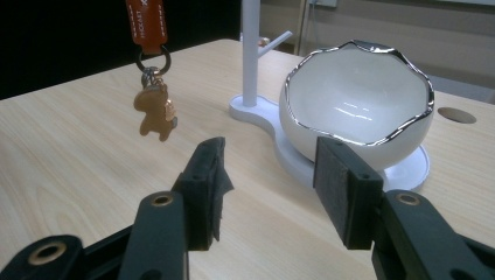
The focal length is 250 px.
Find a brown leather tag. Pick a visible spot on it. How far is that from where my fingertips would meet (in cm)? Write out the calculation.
Where the fingertips would meet: pixel (267, 154), depth ≈ 11.2 cm
Brown leather tag: pixel (148, 36), depth ≈ 18.7 cm
Forward = object depth - fingertip depth = 18.7 - 11.2 = 7.5 cm
Right of the fingertips ≈ -8.1 cm
Down from the fingertips ≈ -8.3 cm
Total distance = sqrt(forward^2 + right^2 + down^2) = sqrt(7.5^2 + (-8.1)^2 + (-8.3)^2) = 13.8 cm
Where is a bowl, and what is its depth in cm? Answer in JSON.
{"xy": [357, 98], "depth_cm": 27.2}
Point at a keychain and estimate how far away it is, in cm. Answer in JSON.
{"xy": [153, 103], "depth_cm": 21.1}
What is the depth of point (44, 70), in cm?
54.6
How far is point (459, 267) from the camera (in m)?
0.048
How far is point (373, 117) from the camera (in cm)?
26.3
